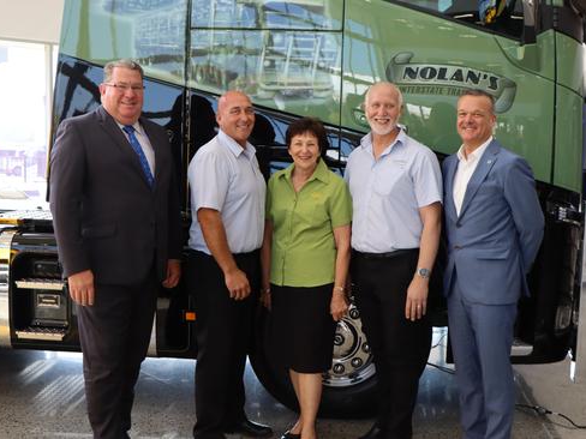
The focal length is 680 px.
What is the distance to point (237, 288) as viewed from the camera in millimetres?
2586

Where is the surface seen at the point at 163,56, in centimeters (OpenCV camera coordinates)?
(-53, -67, 283)

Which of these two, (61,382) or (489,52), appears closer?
(489,52)

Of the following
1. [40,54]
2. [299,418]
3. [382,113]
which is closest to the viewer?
[382,113]

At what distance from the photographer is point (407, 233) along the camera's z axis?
2.52 metres

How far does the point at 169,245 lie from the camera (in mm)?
2656

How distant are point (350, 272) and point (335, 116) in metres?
0.64

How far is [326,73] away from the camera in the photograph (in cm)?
277

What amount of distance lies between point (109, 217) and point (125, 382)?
662 millimetres

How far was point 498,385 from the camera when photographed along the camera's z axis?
2488 mm

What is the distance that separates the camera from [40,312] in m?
3.08

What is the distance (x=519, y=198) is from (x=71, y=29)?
1.95 m

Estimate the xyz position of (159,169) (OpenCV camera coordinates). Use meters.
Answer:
(-0.49, -0.18, 2.52)

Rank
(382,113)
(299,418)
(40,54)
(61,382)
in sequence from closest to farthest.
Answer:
(382,113) < (299,418) < (61,382) < (40,54)

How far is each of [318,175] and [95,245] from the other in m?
0.85

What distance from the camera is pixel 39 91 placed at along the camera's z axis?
9.51 meters

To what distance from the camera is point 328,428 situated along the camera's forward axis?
10.2 ft

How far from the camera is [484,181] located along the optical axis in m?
2.39

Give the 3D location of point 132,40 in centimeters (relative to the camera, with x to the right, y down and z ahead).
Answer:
(-67, -75, 286)

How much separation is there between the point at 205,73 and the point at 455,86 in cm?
102

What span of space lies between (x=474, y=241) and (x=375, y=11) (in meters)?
1.01

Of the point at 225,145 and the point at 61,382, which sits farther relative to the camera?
the point at 61,382
